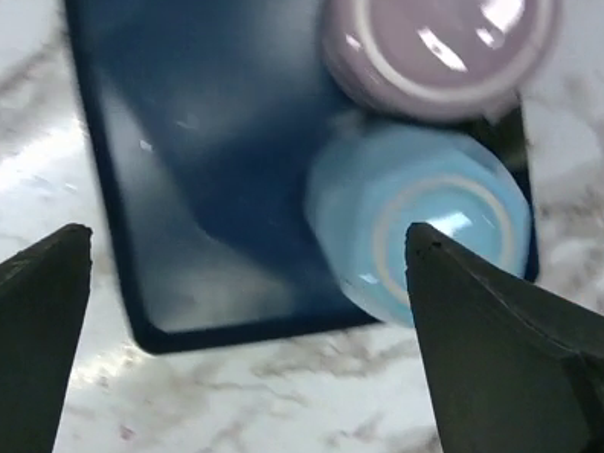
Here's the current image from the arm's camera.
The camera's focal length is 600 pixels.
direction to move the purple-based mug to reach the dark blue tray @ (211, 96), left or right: left
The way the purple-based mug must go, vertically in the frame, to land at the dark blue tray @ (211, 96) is down.
